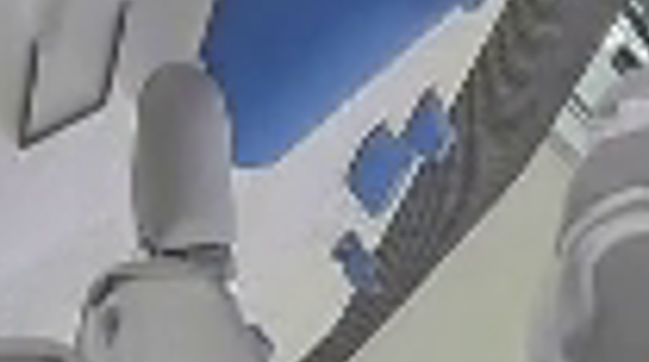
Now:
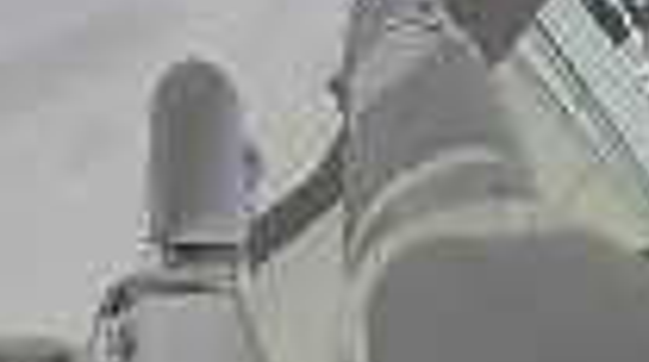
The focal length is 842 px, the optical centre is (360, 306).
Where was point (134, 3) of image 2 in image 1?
[66, 249]
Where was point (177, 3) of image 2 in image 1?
[124, 232]
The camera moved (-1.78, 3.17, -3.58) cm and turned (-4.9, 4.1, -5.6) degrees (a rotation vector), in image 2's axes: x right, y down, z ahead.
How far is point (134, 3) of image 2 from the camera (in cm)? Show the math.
Match in image 1: (66, 249)
Lens distortion: too large to triangulate
Estimated depth ≈ 21.5 cm
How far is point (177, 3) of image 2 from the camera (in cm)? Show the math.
Match in image 1: (124, 232)
Lens distortion: too large to triangulate
Estimated depth ≈ 23.4 cm
